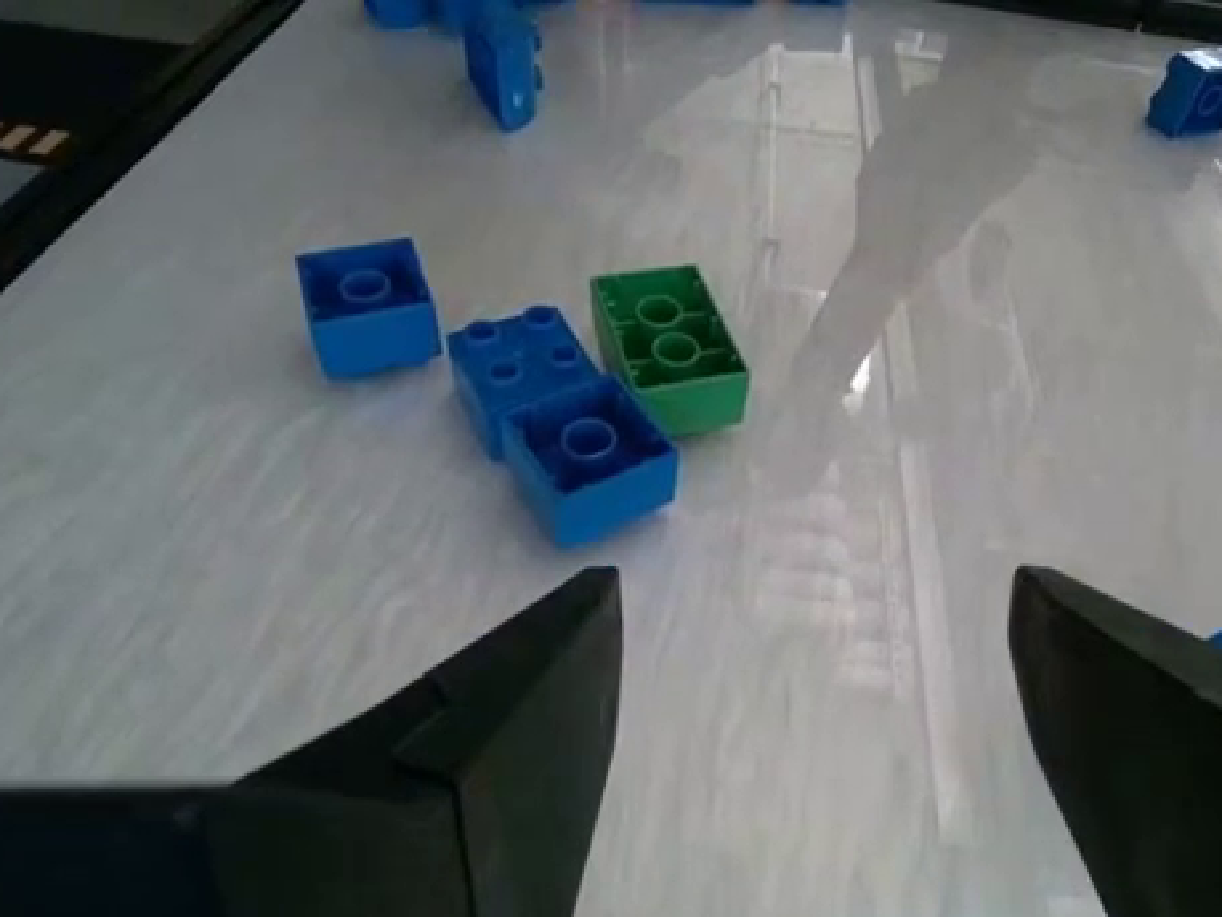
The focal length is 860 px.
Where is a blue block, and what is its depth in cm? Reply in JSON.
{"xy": [362, 283], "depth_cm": 23.8}
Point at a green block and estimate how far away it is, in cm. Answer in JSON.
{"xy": [668, 349], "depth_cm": 23.2}
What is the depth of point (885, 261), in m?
0.304
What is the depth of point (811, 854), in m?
0.170
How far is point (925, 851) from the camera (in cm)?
17.3
